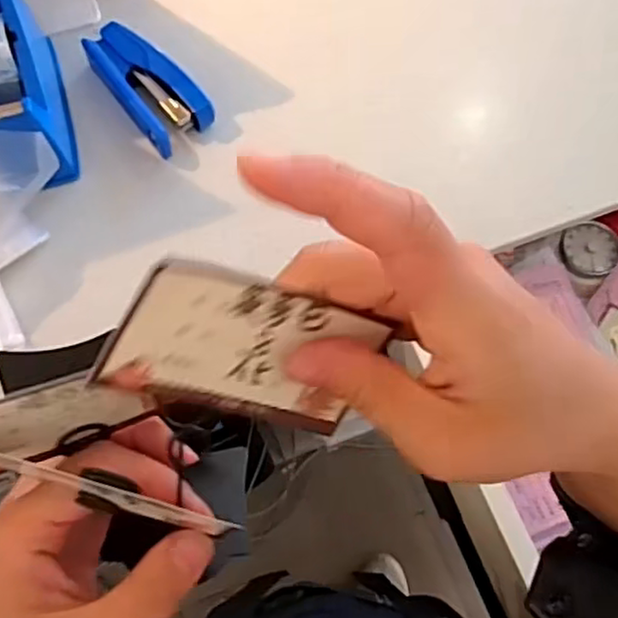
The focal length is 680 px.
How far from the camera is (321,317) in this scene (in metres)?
0.215

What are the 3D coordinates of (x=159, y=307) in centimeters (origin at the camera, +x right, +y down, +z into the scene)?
(-4.1, 0.0, 18.8)

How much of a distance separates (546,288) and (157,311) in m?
0.458

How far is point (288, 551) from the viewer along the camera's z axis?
124.9 cm

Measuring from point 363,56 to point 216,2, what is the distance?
141mm

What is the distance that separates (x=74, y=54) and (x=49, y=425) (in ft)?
1.431

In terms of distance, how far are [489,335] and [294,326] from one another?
0.059m

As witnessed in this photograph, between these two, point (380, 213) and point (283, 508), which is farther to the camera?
point (283, 508)

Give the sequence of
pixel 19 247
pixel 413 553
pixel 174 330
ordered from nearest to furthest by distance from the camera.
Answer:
pixel 174 330, pixel 19 247, pixel 413 553

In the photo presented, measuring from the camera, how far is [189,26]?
1.952 feet

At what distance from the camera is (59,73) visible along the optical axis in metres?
0.562

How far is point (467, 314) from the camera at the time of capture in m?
0.183

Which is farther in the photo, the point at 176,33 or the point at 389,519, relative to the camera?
the point at 389,519

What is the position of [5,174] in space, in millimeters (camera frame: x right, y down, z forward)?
(-205, -91, 461)

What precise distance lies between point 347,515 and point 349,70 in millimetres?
871

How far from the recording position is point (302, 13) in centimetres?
62.6

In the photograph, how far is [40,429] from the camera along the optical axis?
0.228 m

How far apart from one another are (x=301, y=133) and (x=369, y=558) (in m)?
0.876

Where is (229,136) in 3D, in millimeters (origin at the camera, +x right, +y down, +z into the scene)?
(-64, -139, 551)

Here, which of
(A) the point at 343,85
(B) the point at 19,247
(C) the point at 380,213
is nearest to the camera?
(C) the point at 380,213

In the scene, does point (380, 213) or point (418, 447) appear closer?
point (380, 213)

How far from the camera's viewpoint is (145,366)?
0.660ft

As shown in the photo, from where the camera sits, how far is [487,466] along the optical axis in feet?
0.665
